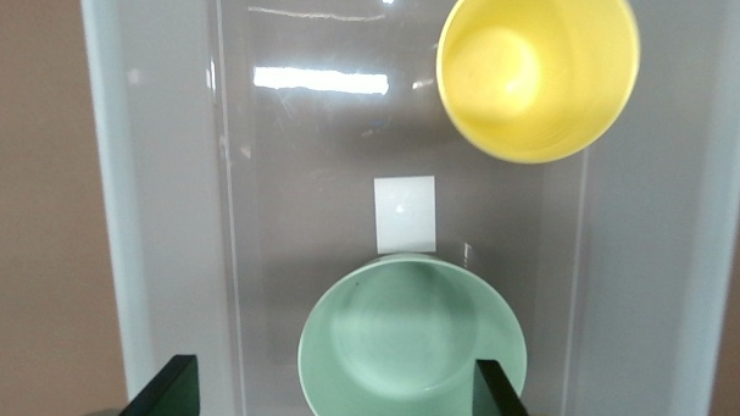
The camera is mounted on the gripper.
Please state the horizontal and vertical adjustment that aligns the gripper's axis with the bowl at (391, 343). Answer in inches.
Right 1.0 in, then down 1.4 in

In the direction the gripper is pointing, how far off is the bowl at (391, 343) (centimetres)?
Around 13.1 cm

